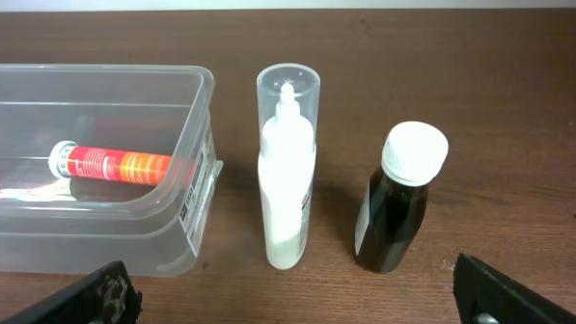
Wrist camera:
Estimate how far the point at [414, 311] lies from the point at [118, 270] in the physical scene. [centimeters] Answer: 19.4
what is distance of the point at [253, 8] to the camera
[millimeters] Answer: 569
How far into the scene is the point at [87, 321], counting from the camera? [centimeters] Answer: 6.9
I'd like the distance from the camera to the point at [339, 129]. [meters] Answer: 0.336
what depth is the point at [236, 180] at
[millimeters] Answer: 286
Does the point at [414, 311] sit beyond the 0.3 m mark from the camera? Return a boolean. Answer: False
